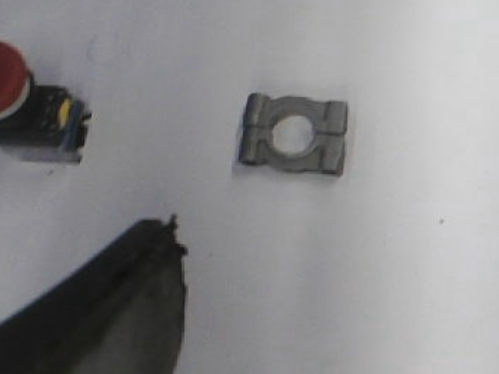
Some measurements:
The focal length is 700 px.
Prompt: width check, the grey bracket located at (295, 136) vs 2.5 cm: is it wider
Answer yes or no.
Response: yes

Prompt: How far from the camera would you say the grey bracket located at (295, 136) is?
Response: 36 cm

